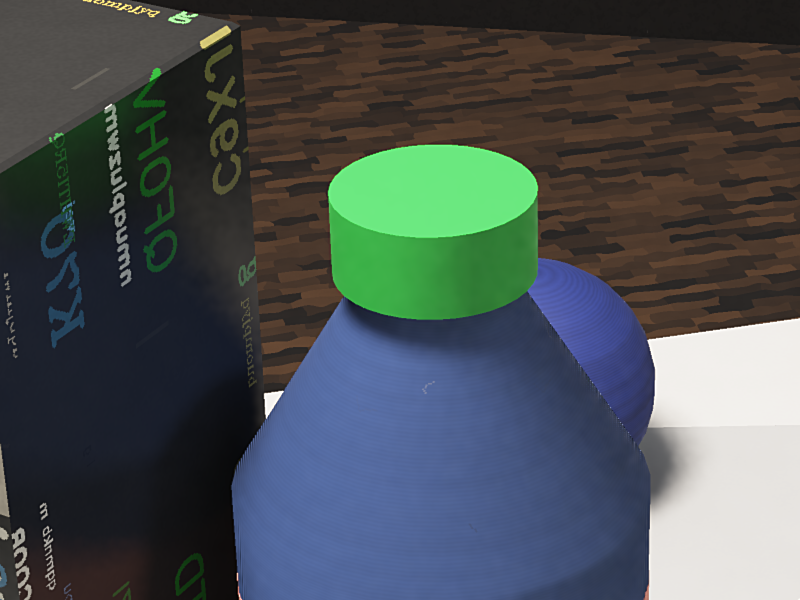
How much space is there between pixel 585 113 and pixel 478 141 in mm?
139

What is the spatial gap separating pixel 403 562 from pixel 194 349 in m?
0.050

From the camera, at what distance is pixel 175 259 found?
376 millimetres

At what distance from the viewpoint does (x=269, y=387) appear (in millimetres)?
2360

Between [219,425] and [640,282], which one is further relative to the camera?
[640,282]

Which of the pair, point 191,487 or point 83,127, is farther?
point 191,487

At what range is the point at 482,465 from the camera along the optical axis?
0.362 meters

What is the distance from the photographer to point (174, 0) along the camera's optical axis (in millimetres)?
3167

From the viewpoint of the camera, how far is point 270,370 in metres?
2.387

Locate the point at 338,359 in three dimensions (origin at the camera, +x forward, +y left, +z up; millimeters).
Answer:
(369, 9, -9)

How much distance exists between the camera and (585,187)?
270.6 cm

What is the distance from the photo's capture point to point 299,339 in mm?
2437

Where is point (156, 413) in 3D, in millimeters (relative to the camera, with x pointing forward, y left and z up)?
(381, 36, -17)

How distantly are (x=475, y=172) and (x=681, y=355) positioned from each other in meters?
0.285

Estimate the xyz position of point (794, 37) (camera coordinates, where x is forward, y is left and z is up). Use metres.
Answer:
(3.019, -0.467, 0.311)

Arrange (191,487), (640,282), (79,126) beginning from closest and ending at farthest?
(79,126)
(191,487)
(640,282)

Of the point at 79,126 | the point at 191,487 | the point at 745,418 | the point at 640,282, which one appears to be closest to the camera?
the point at 79,126

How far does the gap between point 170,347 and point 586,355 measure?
18.9 cm

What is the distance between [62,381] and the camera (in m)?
0.358

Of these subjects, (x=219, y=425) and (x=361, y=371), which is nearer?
(x=361, y=371)

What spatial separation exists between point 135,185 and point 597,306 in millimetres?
215

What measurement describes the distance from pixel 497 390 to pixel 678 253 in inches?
87.47

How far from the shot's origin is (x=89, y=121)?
35.0cm
